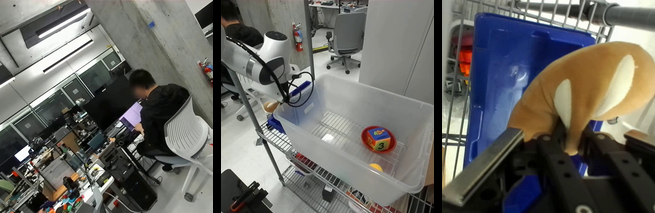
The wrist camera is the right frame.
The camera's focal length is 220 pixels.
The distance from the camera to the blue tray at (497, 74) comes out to 23.6 cm.
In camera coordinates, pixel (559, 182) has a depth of 8.4 cm.
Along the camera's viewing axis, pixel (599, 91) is 14.1 cm out.
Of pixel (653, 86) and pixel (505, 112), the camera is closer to pixel (653, 86).
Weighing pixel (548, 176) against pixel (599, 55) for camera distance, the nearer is pixel (548, 176).
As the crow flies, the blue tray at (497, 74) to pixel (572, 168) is 16.8 cm.
